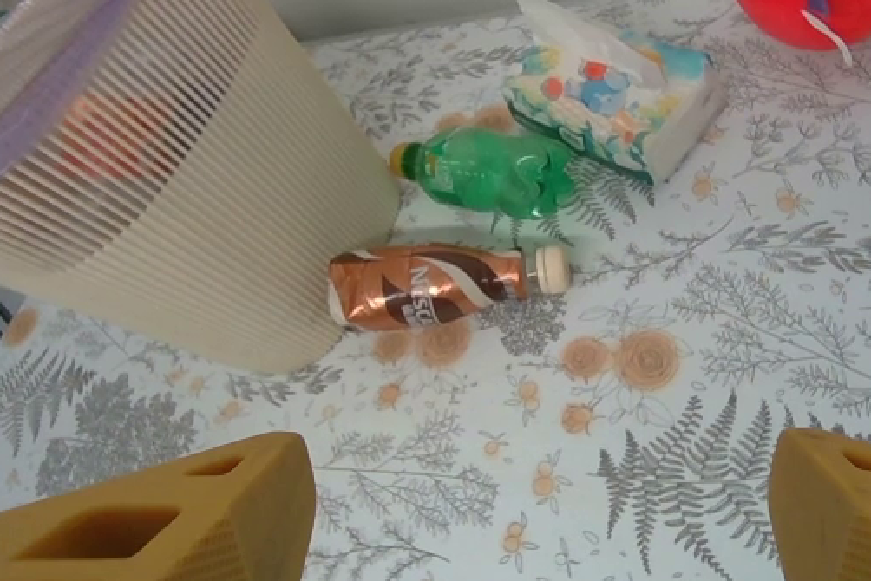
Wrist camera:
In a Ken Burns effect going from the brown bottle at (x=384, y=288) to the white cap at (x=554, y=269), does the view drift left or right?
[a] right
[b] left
a
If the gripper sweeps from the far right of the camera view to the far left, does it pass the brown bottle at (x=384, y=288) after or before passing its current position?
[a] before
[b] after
b
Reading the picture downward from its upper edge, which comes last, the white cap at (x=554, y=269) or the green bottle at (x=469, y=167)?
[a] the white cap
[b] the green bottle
a
